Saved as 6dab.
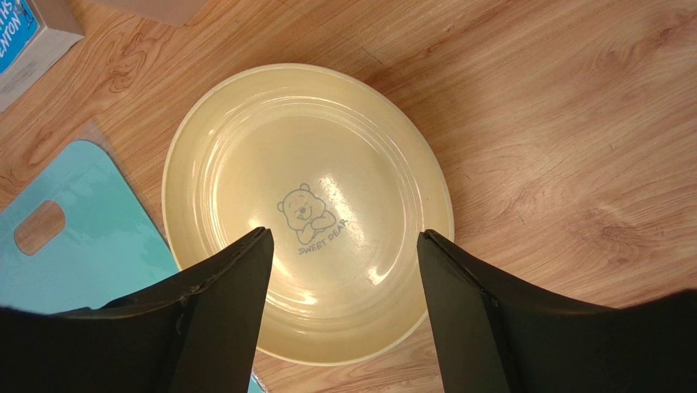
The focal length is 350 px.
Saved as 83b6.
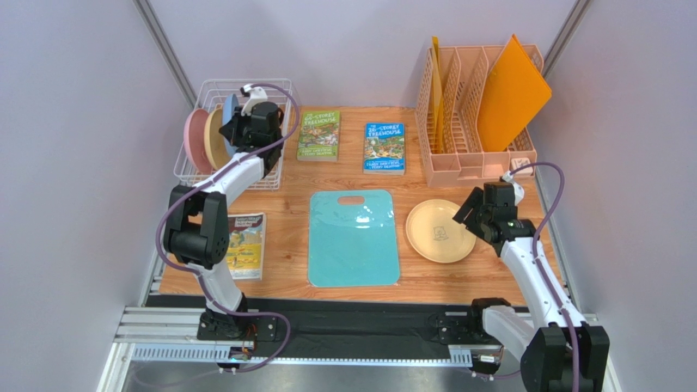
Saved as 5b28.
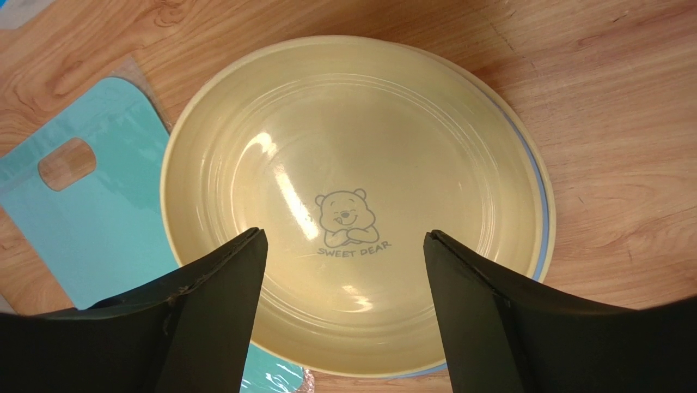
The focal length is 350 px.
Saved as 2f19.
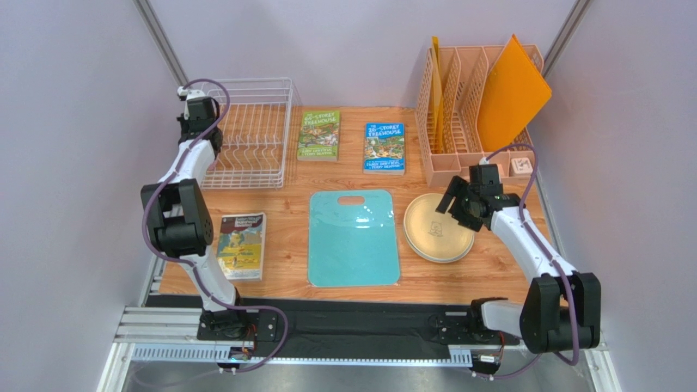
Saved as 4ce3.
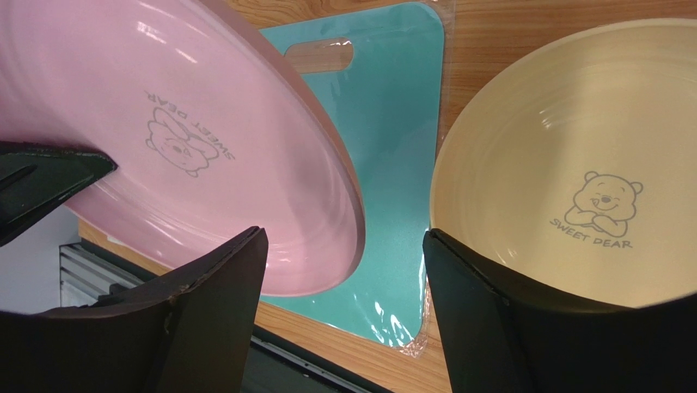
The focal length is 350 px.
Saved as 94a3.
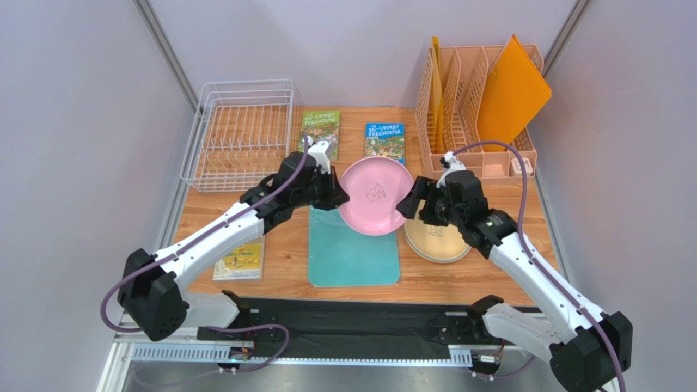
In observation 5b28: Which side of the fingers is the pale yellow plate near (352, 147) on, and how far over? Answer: right by 0.5 centimeters
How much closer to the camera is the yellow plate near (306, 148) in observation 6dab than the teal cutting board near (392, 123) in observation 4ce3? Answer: 7.1 centimeters
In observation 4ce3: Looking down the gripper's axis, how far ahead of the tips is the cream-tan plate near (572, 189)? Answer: about 6.7 centimeters
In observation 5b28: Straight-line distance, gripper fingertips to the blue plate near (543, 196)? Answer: about 9.5 centimeters
